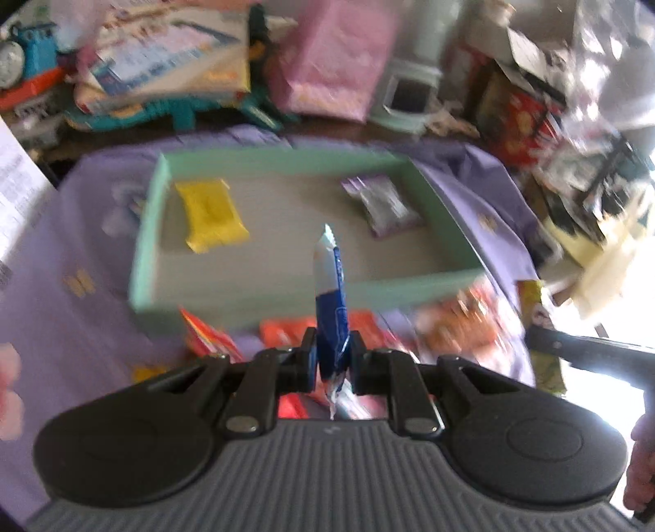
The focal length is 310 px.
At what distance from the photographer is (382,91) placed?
0.601 m

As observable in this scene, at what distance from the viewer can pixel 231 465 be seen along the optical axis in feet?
0.152

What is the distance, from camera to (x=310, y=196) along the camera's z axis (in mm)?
439

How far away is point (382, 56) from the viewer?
52.0 cm

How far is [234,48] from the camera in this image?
1.457 feet

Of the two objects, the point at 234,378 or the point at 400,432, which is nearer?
the point at 400,432

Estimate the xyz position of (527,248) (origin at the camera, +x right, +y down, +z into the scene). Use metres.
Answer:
(0.400, -0.028, 0.525)

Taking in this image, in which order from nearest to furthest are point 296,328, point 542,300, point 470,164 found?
1. point 542,300
2. point 296,328
3. point 470,164

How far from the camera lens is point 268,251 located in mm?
360

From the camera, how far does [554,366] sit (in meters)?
0.175

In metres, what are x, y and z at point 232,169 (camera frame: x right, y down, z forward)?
(-0.141, -0.133, 0.407)

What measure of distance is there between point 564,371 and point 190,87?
62.8 centimetres

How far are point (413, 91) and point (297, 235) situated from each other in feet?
1.573

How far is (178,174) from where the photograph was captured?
1.257ft

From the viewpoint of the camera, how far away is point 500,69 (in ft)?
2.226

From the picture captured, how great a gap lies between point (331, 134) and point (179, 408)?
0.606m

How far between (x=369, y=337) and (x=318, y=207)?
206 mm

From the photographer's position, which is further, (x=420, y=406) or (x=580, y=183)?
(x=580, y=183)

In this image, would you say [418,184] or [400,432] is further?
[418,184]

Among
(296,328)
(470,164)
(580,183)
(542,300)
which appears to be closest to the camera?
(542,300)

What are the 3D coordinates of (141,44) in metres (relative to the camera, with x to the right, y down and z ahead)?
(-0.348, -0.402, 0.369)

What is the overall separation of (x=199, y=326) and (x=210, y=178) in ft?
0.848

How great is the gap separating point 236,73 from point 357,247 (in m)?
0.385
